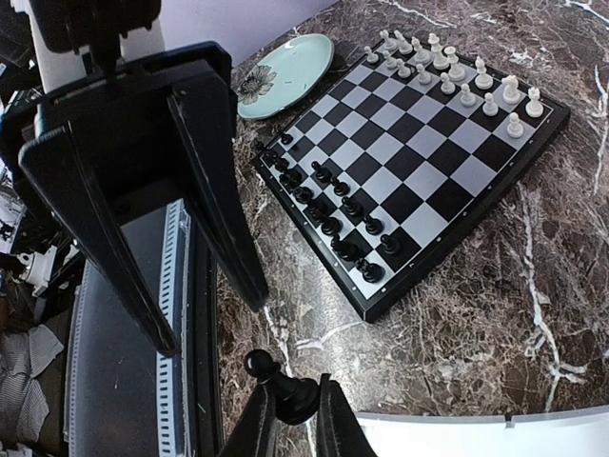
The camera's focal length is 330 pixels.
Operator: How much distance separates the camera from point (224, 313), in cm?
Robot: 38.0 centimetres.
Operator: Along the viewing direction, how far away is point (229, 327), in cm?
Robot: 36.7 centimetres.
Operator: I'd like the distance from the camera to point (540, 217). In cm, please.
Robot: 22.2 centimetres.
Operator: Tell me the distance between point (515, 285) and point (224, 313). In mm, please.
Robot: 314 millimetres.
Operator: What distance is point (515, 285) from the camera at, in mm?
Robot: 217 millimetres.
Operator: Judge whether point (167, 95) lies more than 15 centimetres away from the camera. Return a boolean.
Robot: False
